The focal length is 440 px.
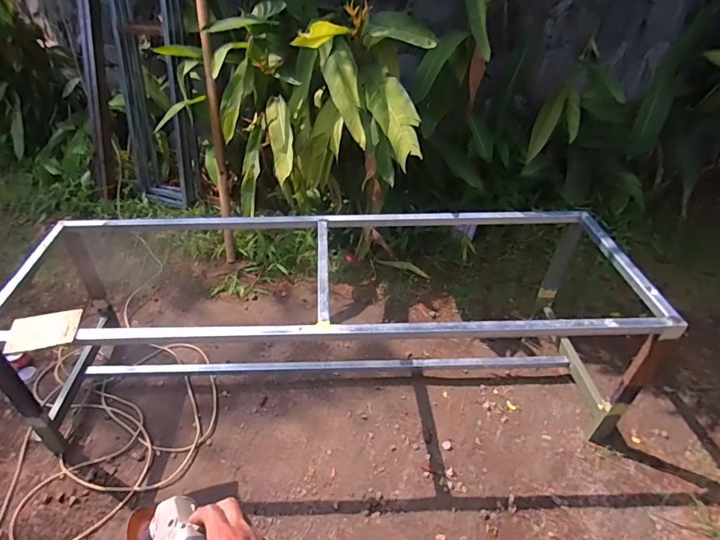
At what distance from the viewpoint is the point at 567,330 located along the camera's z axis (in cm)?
127.4

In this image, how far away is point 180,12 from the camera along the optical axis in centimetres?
220.3

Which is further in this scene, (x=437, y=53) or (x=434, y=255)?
(x=434, y=255)

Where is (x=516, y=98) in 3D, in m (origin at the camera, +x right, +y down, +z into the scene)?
(0.883, -0.981, 2.601)

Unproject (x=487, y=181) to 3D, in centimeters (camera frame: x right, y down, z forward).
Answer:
(66.9, -47.1, 240.6)

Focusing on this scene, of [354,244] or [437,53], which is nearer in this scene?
[437,53]

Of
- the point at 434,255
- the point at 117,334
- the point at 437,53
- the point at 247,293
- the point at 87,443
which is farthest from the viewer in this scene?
the point at 434,255

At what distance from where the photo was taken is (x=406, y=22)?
1641mm

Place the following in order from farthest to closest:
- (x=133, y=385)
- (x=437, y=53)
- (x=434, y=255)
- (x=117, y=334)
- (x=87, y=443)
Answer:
1. (x=434, y=255)
2. (x=437, y=53)
3. (x=133, y=385)
4. (x=87, y=443)
5. (x=117, y=334)

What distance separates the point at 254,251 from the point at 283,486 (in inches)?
48.91

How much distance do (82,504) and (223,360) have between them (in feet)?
2.258

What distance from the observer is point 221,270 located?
2.276 metres

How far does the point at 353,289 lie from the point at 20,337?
1401mm

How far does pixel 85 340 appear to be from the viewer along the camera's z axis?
3.872 feet

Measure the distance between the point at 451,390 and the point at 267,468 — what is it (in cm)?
76.2

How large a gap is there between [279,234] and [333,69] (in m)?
0.906

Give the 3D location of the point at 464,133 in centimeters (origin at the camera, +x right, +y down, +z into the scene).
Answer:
(51.9, -69.1, 227.8)

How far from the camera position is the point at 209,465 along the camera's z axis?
4.925 ft

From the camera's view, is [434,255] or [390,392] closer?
[390,392]

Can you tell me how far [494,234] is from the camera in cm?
242.7

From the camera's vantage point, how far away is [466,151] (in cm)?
224.1

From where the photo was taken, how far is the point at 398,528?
138.6 centimetres

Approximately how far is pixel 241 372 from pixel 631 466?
4.721 feet
